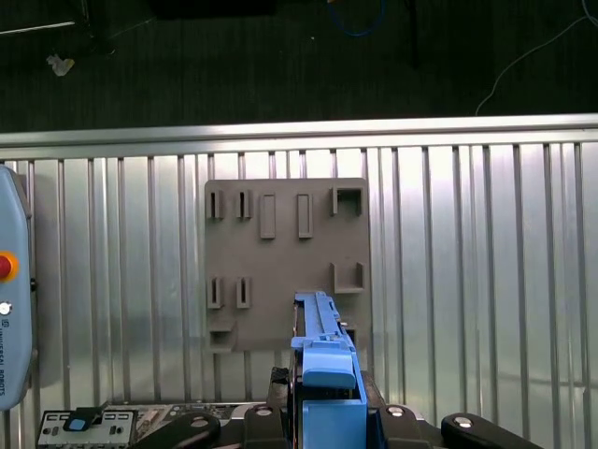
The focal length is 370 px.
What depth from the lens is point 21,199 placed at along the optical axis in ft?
1.458

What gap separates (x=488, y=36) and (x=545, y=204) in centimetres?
110.0

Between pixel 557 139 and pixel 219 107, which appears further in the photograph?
pixel 219 107

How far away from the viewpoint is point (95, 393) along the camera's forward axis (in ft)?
1.566

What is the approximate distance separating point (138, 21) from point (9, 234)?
115.3cm

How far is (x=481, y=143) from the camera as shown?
0.478 metres

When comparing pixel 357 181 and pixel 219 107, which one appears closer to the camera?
pixel 357 181

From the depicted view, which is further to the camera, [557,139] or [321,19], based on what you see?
[321,19]

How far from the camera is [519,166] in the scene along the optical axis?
48.0 centimetres

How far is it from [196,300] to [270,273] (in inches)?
4.07

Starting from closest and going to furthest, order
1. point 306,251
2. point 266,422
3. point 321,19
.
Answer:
point 266,422
point 306,251
point 321,19

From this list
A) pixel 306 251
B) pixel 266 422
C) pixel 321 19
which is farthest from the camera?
pixel 321 19

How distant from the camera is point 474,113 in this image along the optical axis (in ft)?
4.253

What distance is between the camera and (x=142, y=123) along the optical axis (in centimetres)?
129.5

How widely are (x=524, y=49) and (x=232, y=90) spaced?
104.8 centimetres

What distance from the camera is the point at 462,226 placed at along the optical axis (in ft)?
1.571

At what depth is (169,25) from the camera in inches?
50.84

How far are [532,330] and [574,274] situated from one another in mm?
92

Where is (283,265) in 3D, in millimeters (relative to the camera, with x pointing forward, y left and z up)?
(467, 20, -45)

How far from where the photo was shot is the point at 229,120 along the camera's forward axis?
1.294m

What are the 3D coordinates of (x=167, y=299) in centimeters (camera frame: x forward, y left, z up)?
(47.7, 17.1, -9.1)

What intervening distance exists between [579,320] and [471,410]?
18.5 cm

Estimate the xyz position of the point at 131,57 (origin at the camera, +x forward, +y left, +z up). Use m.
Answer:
(1.292, 0.593, 0.605)
